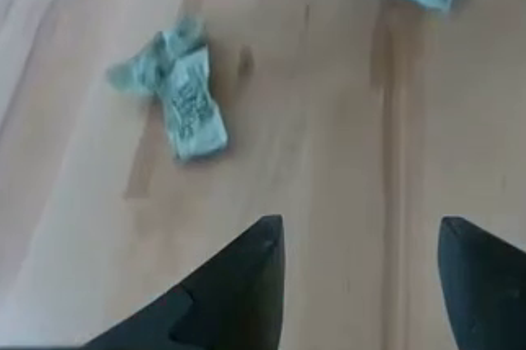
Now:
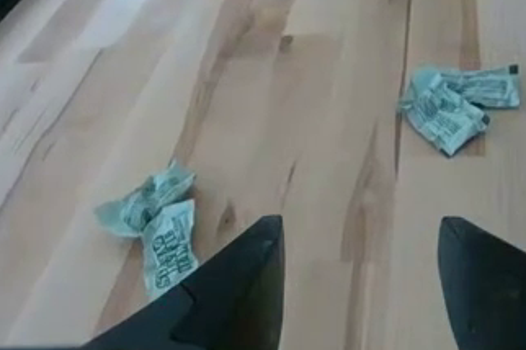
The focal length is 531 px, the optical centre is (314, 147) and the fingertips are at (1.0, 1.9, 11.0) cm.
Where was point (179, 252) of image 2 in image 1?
[199, 102]
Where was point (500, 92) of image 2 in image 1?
out of view
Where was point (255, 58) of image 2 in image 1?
out of view
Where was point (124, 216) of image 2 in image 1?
[138, 76]
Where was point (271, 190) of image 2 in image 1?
[290, 28]
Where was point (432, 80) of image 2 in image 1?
out of view
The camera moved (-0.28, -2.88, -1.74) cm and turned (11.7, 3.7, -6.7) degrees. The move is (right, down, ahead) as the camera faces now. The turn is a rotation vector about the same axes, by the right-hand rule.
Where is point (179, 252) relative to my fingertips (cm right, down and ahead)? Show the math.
Match in image 1: (199, 102)
Lens distortion: small
Without the rotation = (199, 102) rotated by (-11.7, -3.7, 6.7) degrees = (162, 195)
Shift in y = 195 − 252 = -57 px
Pixels from centre = 195 − 147 = 48 px
Depth = (focal length × move down − pixels from centre × move ahead) ÷ shift = (531 × (-2.88) − 48 × (-1.74)) ÷ (-57) = (-1529.28 − (-83.52)) ÷ (-57) = -1445.76 ÷ (-57) = 25.4 cm
Right of the camera = (x − centre x) × depth ÷ focal length = (179 − 314) × 25.4 ÷ 531 = -6.5 cm
Down from the camera = (y − centre y) × depth ÷ focal length = (252 − 147) × 25.4 ÷ 531 = 5.0 cm
From the fingertips = (right, down, depth) − fingertips = (-6.5, 5.0, 25.4) − (1.0, 1.9, 11.0) = (-7.5, 3.1, 14.4) cm
Between the fingers? no
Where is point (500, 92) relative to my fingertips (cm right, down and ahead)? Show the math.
Match in image 1: out of view, so can't triangulate
Estimated depth ≈ 28.7 cm
Right of the camera = (x − centre x) × depth ÷ focal length = (500 − 314) × 28.7 ÷ 531 = 10.1 cm
Down from the camera = (y − centre y) × depth ÷ focal length = (92 − 147) × 28.7 ÷ 531 = -3.0 cm
From the fingertips = (right, down, depth) − fingertips = (10.1, -3.0, 28.7) − (1.0, 1.9, 11.0) = (9.1, -4.9, 17.7) cm
Between the fingers? no
